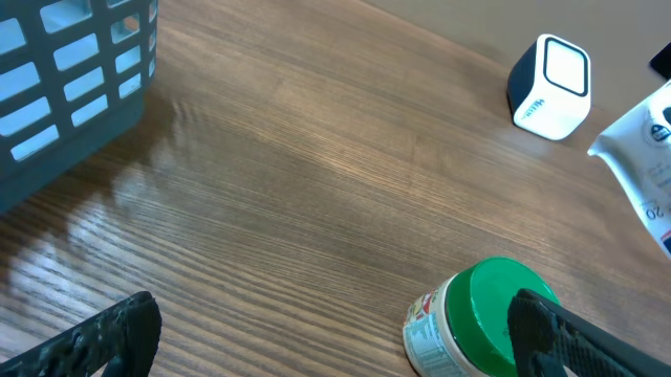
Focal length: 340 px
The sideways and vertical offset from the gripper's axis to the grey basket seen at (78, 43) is 13.3 cm left and 6.3 cm up.
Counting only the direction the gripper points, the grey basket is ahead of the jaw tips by 11.9 cm.
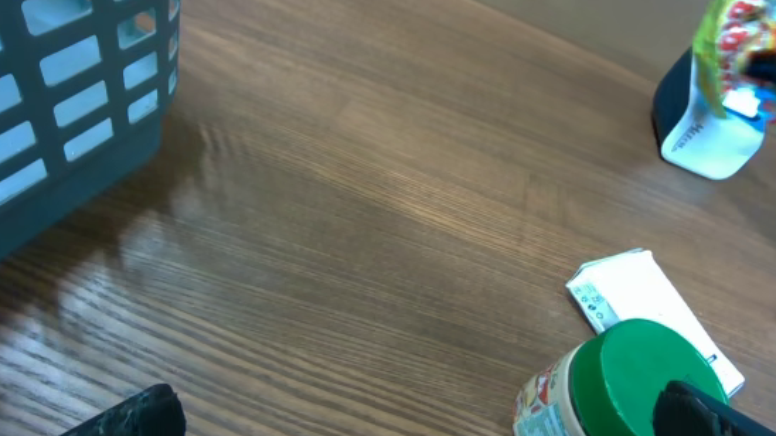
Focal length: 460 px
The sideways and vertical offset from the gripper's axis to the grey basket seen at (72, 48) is 13.3 cm left and 6.3 cm up.
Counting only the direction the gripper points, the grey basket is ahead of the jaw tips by 11.9 cm.
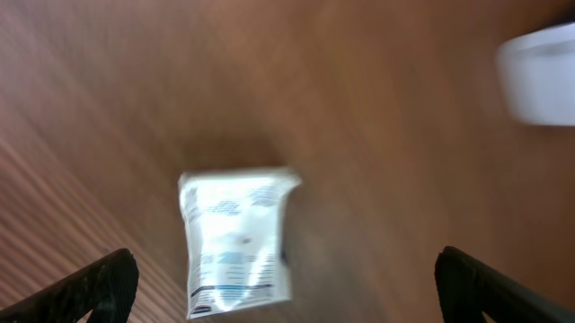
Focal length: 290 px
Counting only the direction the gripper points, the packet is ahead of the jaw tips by 9.9 cm.
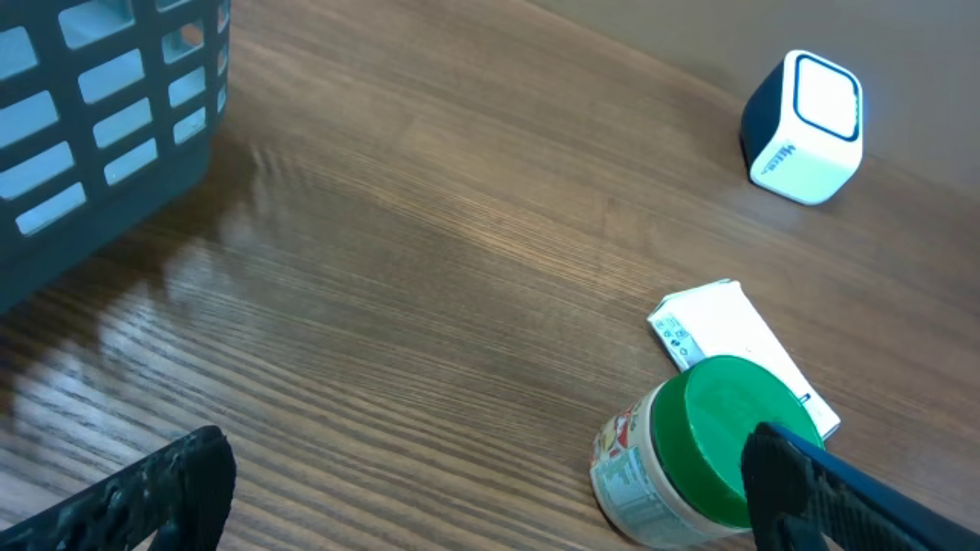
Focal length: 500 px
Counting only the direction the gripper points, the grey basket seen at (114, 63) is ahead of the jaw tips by 11.9 cm.
